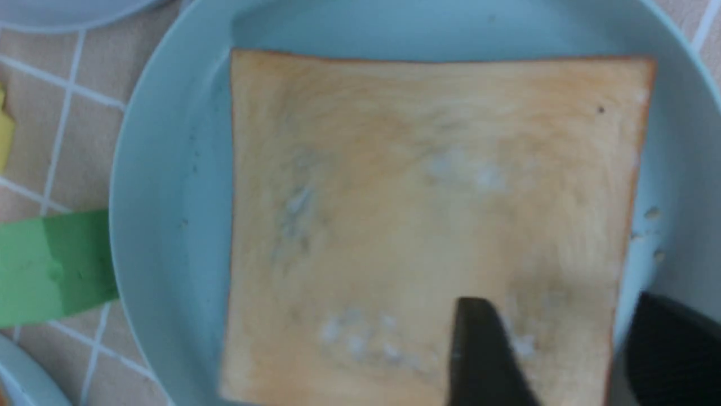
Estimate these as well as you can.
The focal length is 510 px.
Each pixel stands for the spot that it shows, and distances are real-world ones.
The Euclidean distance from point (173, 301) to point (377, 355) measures 79 mm.
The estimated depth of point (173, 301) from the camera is 183 mm.
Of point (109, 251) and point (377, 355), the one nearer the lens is point (377, 355).
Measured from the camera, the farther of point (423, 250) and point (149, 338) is point (149, 338).
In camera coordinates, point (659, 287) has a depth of 146 mm.
